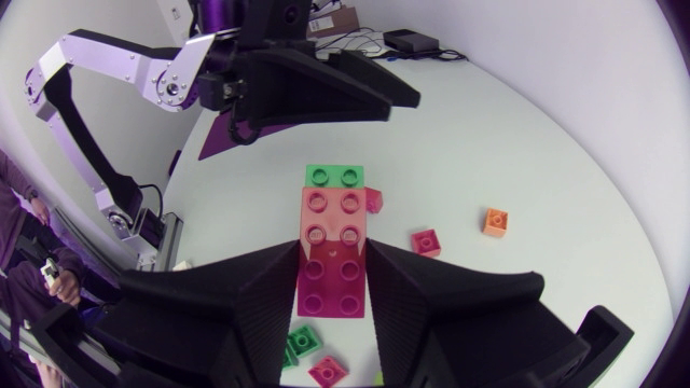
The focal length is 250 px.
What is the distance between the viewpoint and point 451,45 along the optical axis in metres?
0.522

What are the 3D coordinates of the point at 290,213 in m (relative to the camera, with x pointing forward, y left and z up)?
(0.417, 0.078, -0.056)

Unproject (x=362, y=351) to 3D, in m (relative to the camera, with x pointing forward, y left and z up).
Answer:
(0.209, -0.028, -0.177)

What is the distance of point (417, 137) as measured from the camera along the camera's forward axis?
472 millimetres

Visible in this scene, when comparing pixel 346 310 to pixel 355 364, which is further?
pixel 355 364

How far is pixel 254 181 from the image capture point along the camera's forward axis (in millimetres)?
512

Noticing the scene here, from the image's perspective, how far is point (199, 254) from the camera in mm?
322

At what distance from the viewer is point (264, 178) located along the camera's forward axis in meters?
0.522

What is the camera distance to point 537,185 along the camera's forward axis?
0.329m

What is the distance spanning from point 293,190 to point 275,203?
0.052 metres

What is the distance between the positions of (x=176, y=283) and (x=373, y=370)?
23.4 cm

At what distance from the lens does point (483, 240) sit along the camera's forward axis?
287 millimetres

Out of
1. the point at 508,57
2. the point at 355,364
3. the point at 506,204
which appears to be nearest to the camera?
the point at 355,364

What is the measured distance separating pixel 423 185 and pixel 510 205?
0.155m

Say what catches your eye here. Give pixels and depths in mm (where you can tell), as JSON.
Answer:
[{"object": "green brick", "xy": [335, 175]}, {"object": "red bricks", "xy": [332, 250], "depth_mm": 112}]

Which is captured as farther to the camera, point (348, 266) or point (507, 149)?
point (507, 149)

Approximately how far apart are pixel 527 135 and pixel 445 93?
0.746ft

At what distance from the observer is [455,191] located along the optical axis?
0.362 meters
